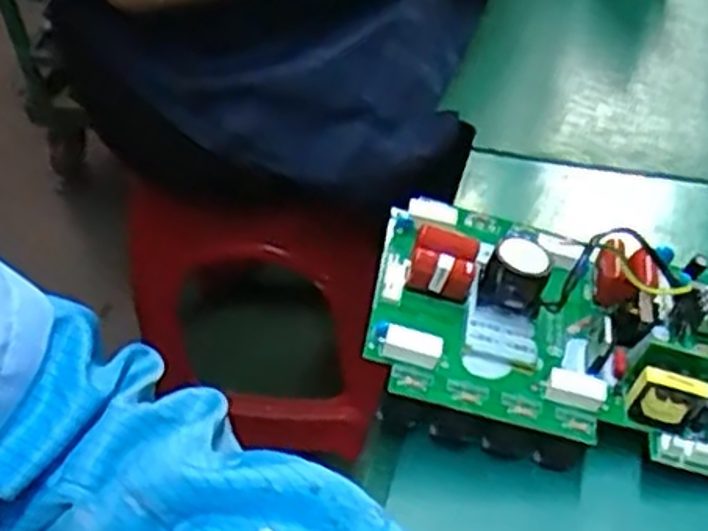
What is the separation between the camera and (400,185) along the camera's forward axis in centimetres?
78.9

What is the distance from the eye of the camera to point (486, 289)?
381mm

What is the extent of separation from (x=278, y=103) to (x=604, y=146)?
1.122ft

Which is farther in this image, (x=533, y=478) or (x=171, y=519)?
(x=533, y=478)

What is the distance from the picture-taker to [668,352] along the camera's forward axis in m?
0.372

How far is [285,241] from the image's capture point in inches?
36.55

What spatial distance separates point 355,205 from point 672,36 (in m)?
0.296

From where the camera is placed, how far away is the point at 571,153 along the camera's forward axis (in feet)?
1.754

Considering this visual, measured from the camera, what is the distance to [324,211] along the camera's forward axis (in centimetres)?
81.6

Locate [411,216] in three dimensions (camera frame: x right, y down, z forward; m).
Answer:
(0.026, -0.022, 0.420)

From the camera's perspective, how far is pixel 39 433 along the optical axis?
362 millimetres

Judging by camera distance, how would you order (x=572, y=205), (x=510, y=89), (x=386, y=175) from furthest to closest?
(x=386, y=175), (x=510, y=89), (x=572, y=205)

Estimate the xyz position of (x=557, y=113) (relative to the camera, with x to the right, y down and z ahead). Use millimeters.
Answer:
(122, -91, 561)

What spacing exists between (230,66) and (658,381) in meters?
0.538

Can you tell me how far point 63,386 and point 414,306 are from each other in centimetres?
14.5

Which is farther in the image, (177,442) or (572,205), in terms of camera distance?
(572,205)

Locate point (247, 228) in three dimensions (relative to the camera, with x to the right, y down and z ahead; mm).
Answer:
(-106, -37, 935)

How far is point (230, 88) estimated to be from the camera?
2.627 ft

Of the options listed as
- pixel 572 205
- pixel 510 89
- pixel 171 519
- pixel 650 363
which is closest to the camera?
pixel 171 519

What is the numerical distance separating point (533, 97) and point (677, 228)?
13.1 cm

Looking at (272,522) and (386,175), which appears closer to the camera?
(272,522)

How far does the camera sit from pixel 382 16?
79.9 centimetres

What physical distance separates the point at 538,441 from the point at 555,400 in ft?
0.059
